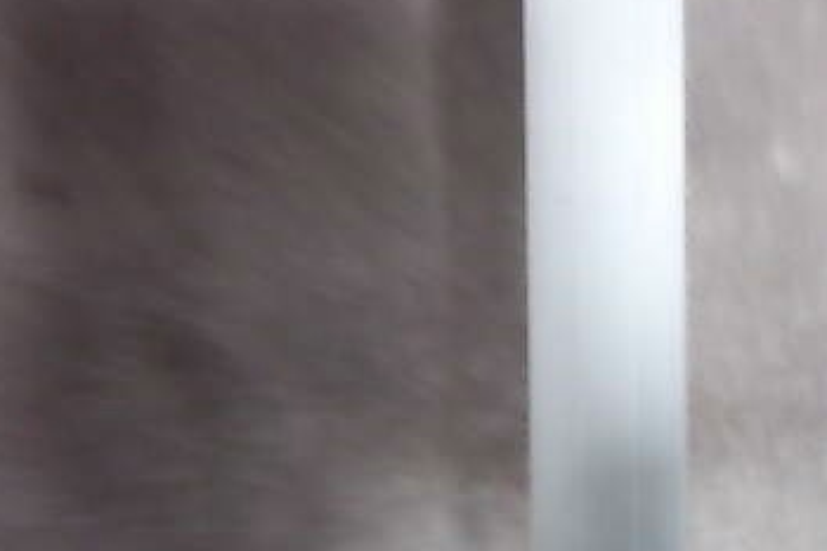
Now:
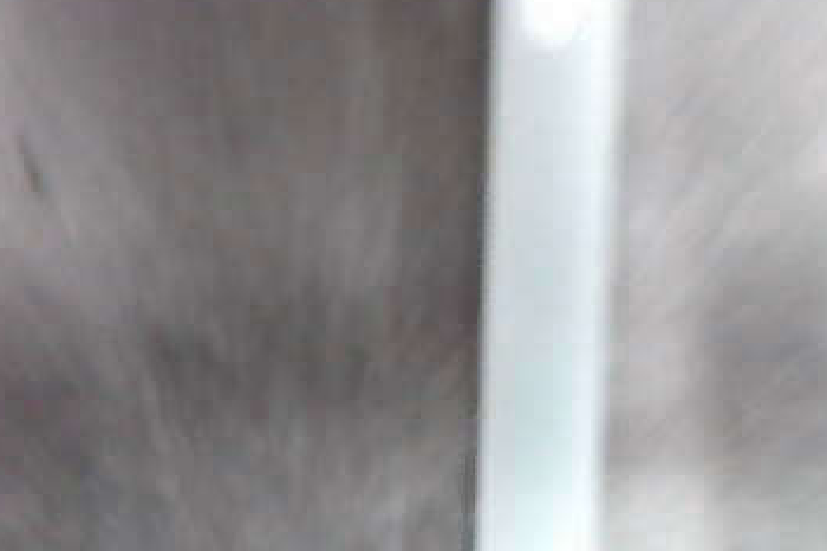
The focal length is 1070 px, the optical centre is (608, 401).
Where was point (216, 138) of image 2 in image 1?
[218, 150]
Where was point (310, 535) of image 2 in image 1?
[324, 522]
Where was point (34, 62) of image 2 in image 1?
[43, 84]
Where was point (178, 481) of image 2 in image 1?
[196, 475]
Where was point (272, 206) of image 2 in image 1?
[275, 212]
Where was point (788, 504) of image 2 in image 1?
[772, 476]
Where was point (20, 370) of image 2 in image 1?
[40, 375]
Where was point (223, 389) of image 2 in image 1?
[235, 386]
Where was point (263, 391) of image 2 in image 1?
[273, 387]
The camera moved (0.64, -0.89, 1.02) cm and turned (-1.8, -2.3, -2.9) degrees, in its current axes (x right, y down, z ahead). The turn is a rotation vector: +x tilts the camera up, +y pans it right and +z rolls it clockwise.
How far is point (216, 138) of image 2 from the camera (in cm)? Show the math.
Same point in image 1: (218, 150)
Lens distortion: small
Without the rotation = (218, 150) rotated by (1.8, 2.3, 2.9) degrees = (277, 100)
Disparity in x = 277 - 216 = 61 px
Pixels from centre = 277 - 608 = -331 px
Depth = (focal length * move right - pixels from centre * move ahead) / disparity = (1070 * 0.64 - (-331) * 1.02) / 61 = (684.8 - (-337.62)) / 61 = 1022.42 / 61 = 16.8 cm
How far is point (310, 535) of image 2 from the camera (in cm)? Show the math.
Same point in image 1: (324, 522)
Lens distortion: small
Without the rotation = (324, 522) rotated by (1.8, 2.3, 2.9) degrees = (365, 474)
Disparity in y = 474 - 535 = -61 px
Pixels from centre = 474 - 401 = 73 px
Depth = (focal length * move down - pixels from centre * move ahead) / disparity = (1070 * (-0.89) - 73 * 1.02) / (-61) = (-952.3 - 74.46) / (-61) = -1026.76 / (-61) = 16.8 cm
